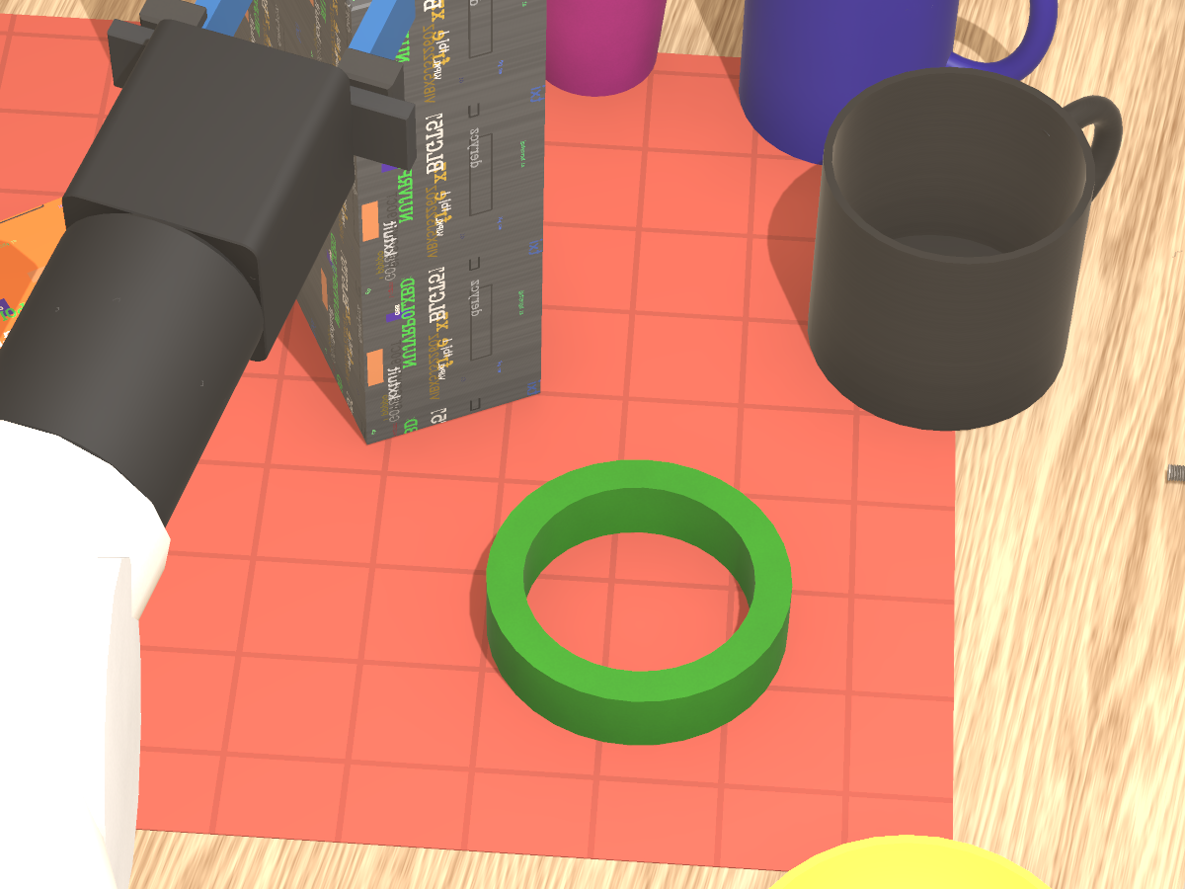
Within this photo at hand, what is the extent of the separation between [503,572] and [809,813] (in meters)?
0.128

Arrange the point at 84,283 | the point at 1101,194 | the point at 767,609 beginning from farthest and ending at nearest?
the point at 1101,194 > the point at 767,609 > the point at 84,283

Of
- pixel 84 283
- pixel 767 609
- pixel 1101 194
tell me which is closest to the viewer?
pixel 84 283

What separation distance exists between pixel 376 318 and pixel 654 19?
0.663 feet

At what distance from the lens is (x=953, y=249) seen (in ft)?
4.648

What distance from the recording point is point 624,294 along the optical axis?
1405 millimetres

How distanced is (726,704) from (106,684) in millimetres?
400

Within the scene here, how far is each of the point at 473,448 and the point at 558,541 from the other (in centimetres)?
5.6

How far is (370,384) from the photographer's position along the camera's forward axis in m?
1.334

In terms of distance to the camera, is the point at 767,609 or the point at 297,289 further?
the point at 767,609

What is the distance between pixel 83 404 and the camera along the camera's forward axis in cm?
97.0

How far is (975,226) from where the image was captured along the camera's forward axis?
1414mm

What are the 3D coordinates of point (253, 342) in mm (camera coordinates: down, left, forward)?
(-26, 87, 1018)

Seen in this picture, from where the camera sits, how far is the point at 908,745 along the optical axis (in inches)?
50.48

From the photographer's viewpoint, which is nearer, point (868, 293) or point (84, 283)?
point (84, 283)

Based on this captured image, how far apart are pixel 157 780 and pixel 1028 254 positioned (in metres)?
0.333

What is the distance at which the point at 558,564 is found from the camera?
1327 mm

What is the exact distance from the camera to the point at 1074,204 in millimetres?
1354

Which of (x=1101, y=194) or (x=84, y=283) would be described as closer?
(x=84, y=283)

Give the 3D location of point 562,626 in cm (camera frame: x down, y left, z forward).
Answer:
(6.0, 1.0, 131.0)

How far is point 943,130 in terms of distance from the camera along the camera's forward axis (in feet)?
4.527

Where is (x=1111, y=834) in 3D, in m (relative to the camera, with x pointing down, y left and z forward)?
(0.124, -0.166, 1.262)

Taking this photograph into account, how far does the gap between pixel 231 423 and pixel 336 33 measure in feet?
0.618
